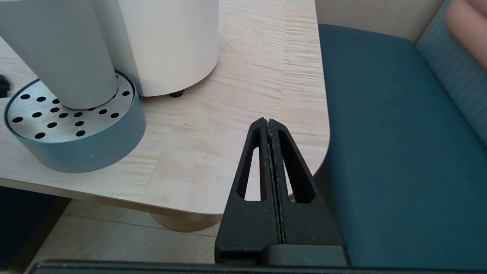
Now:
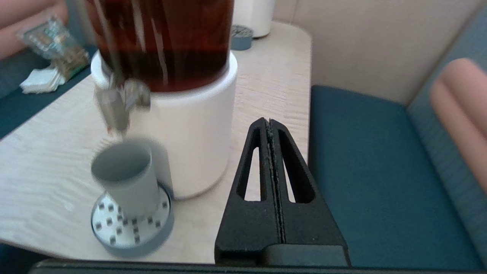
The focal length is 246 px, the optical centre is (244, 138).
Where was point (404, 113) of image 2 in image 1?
[414, 49]
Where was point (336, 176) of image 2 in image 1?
[348, 109]
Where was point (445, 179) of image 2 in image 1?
[470, 107]
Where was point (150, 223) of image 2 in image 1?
[100, 110]
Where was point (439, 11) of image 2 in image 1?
out of view
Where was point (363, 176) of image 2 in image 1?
[378, 107]
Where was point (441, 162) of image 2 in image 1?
[464, 90]
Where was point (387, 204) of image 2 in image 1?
[410, 134]
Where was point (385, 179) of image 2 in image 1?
[404, 109]
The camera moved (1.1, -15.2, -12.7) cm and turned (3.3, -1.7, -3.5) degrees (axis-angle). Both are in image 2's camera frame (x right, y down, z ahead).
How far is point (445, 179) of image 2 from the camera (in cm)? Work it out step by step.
Match in image 1: (470, 107)
Lens distortion: small
With the camera's turn undone = (470, 107) rotated by (-3.3, 1.7, 3.5) degrees = (484, 135)
Parallax in y = 135 - 179 = -44 px
Pixels from centre = 135 - 138 = -3 px
Depth = (focal length * move down - pixels from centre * move ahead) / parallax = (246 * (-15.2) - (-3) * (-12.7)) / (-44) = (-3739.2 - 38.1) / (-44) = -3777.3 / (-44) = 85.8 cm
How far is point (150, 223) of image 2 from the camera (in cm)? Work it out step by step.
Match in image 1: (100, 110)
Lens distortion: small
With the camera's turn undone = (100, 110) rotated by (-3.3, 1.7, 3.5) degrees = (112, 116)
Parallax in y = 116 - 223 = -107 px
Pixels from centre = 116 - 138 = -22 px
Depth = (focal length * move down - pixels from centre * move ahead) / parallax = (246 * (-15.2) - (-22) * (-12.7)) / (-107) = (-3739.2 - 279.4) / (-107) = -4018.6 / (-107) = 37.6 cm
